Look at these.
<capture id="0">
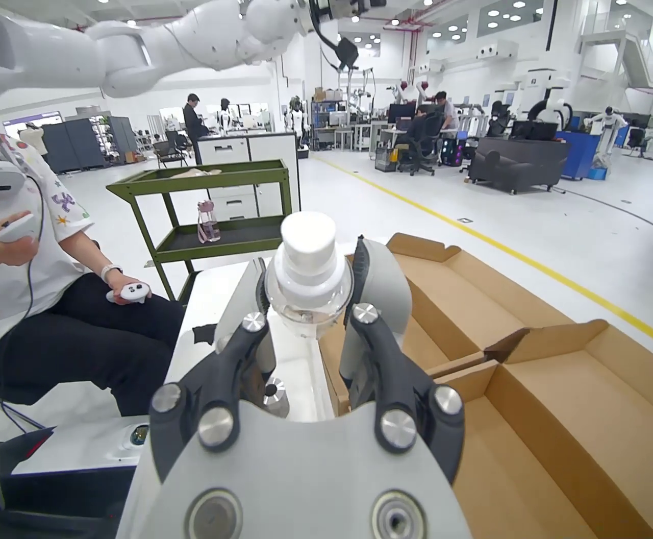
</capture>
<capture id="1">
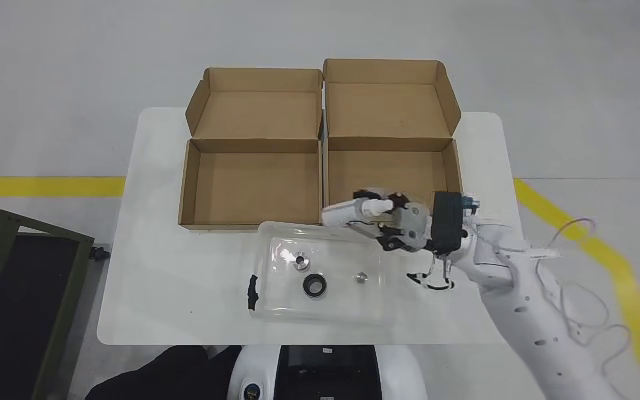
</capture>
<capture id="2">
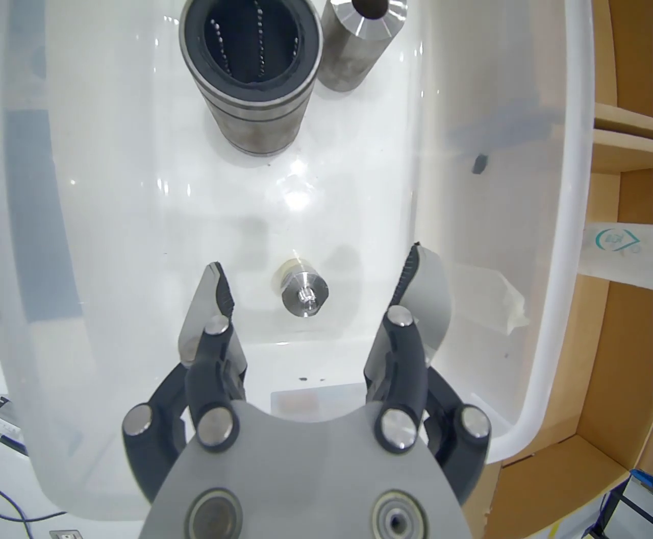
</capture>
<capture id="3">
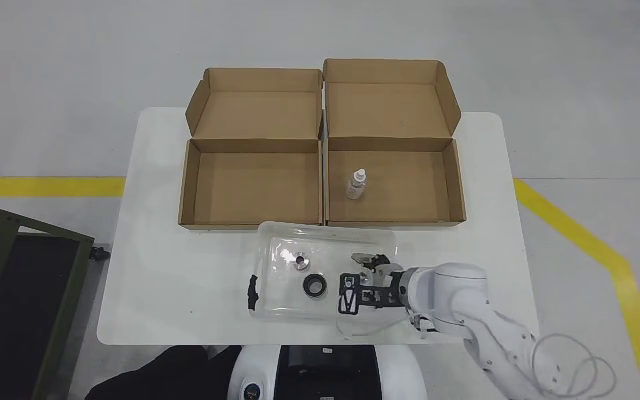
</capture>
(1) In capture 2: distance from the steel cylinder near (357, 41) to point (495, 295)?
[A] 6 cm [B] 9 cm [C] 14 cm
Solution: [C] 14 cm
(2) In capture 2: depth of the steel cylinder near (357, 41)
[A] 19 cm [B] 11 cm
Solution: [B] 11 cm
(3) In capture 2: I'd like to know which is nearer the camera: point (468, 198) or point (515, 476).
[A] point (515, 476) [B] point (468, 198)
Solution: [B] point (468, 198)
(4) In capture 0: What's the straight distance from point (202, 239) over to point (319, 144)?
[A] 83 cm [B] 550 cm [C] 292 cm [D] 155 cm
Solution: [B] 550 cm
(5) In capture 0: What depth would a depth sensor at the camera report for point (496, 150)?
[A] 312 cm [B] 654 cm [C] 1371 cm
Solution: [A] 312 cm
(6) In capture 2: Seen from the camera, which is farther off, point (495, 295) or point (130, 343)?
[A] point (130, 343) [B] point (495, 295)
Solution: [A] point (130, 343)
